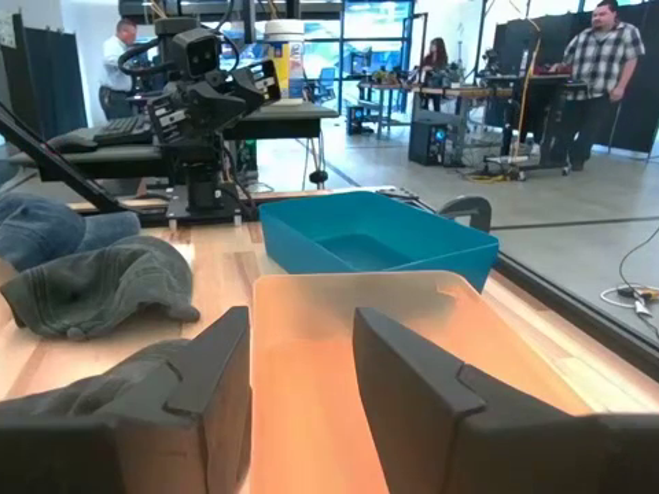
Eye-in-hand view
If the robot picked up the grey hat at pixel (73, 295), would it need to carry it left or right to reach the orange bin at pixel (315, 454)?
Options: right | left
right
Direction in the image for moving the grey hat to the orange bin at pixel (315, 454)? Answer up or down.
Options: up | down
down
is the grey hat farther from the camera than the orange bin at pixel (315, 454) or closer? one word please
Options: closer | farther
farther
